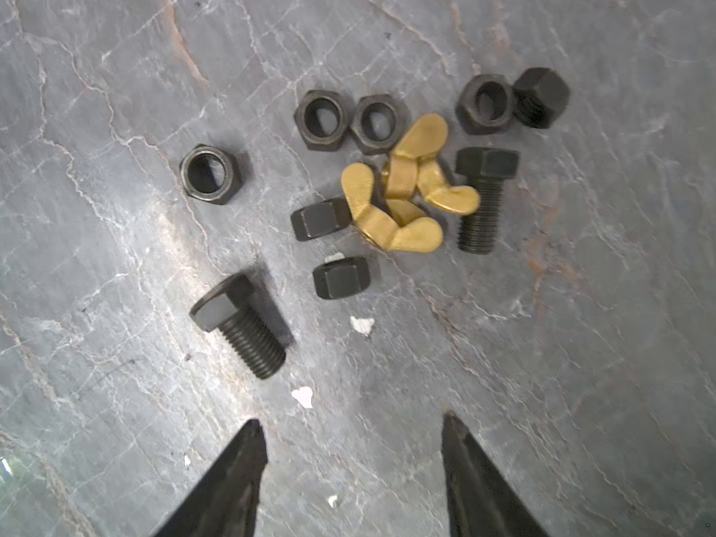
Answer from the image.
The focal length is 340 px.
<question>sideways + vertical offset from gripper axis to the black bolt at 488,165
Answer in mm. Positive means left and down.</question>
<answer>[-50, -58]</answer>
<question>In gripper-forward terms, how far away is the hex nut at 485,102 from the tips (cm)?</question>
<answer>10.0</answer>
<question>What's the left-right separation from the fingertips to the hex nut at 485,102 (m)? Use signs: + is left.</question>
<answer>-0.057</answer>
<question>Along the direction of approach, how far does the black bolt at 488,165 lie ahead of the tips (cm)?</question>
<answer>6.8</answer>
